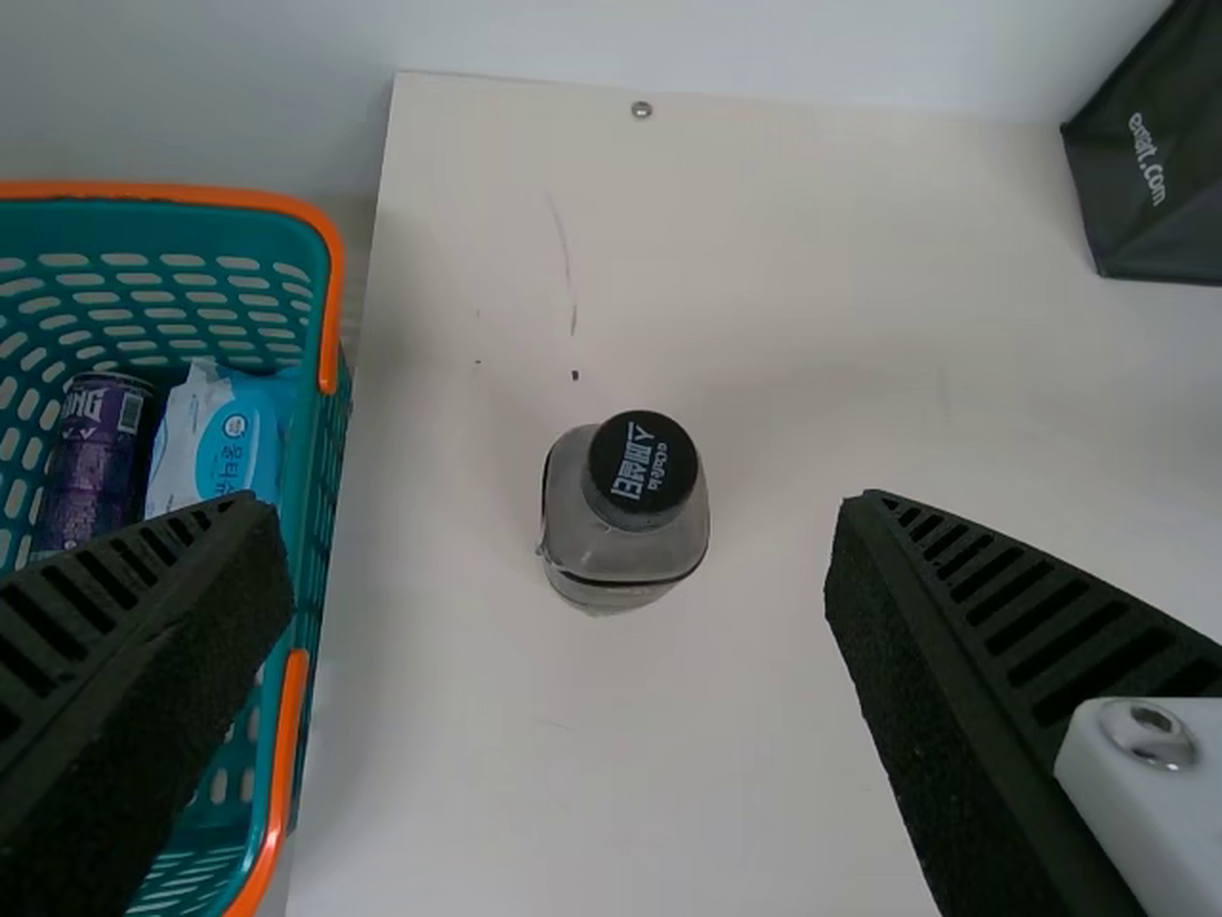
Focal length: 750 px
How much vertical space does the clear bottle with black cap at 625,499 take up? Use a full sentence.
The clear bottle with black cap at 625,499 rises 16.7 centimetres from the table.

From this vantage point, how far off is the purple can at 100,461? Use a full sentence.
In camera coordinates, the purple can at 100,461 has a depth of 48.2 centimetres.

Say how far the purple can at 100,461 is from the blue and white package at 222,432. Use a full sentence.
As the crow flies, the purple can at 100,461 to the blue and white package at 222,432 is 7.5 centimetres.

